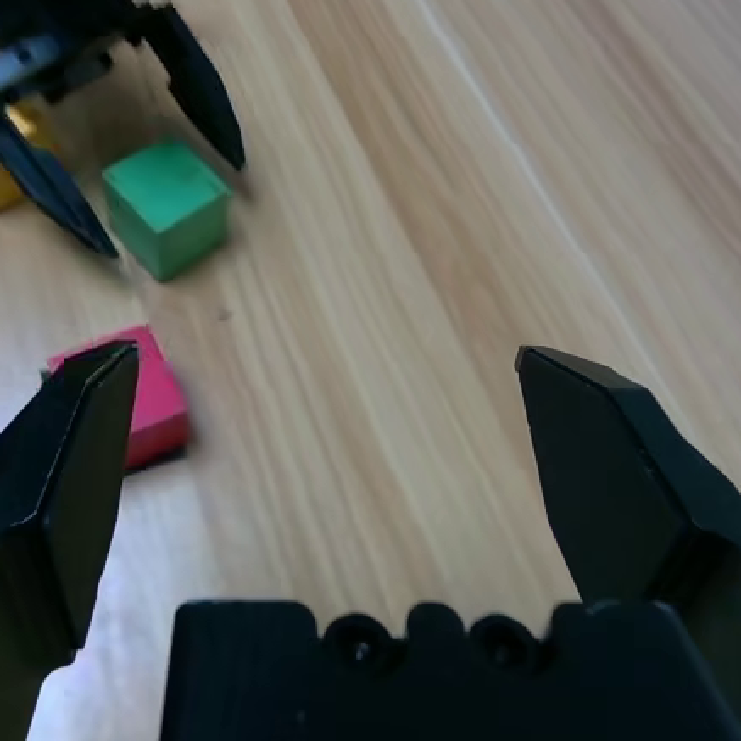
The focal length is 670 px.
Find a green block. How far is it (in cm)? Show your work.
Position in the image: (167, 199)
Edges: (128, 157), (207, 253)
Size in the image = √((207 - 128)² + (253 - 157)²) = 124 px
Physical size ≈ 5.6 cm
Distance from the camera = focal length · physical size / size in the image = 670 · 5.6 / 124 = 30.3 cm
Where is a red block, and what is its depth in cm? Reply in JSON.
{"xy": [158, 419], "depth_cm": 25.0}
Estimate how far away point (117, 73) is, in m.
0.38
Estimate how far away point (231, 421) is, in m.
0.28
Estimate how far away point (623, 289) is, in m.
0.34
